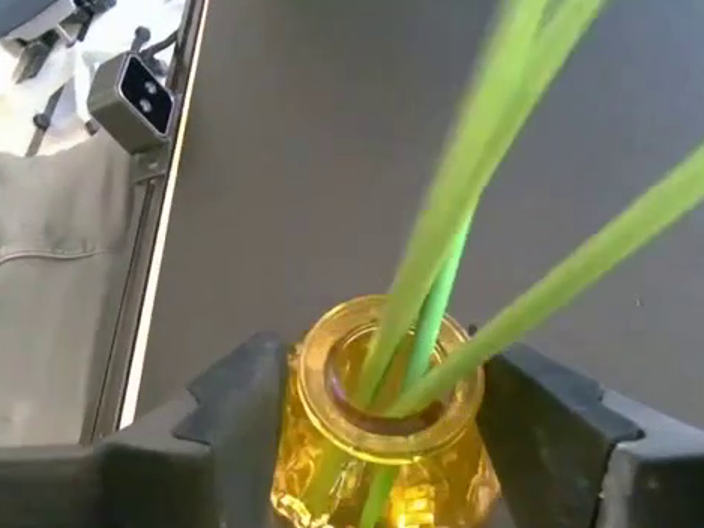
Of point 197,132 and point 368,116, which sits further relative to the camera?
point 197,132

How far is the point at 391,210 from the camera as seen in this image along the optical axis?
0.25m

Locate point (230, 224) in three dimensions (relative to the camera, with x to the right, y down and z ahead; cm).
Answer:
(-7.0, -2.3, 27.8)

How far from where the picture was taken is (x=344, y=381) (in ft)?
0.31

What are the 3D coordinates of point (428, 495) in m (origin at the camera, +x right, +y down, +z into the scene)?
(0.015, 0.045, 0.095)

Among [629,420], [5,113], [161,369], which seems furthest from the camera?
[5,113]

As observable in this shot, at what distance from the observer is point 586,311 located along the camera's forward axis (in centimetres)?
19.0

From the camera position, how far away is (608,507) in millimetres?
62

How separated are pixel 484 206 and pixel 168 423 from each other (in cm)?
19.3

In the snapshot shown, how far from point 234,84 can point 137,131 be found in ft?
0.26

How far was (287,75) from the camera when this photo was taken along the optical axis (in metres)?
0.33

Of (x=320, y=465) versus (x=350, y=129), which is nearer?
(x=320, y=465)

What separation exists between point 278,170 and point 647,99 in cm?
19.3

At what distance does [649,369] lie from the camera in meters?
0.17

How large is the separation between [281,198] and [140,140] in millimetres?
119

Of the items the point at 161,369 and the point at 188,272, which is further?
the point at 188,272

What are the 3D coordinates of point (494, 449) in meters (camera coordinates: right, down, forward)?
(0.027, 0.035, 0.092)

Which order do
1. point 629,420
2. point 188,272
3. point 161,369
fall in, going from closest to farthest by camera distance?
point 629,420, point 161,369, point 188,272

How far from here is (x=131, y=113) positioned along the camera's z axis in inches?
11.88

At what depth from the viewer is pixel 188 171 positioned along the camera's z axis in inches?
12.45

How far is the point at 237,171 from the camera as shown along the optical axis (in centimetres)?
30.0

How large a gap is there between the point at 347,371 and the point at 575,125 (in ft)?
0.65

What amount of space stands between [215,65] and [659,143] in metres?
0.30
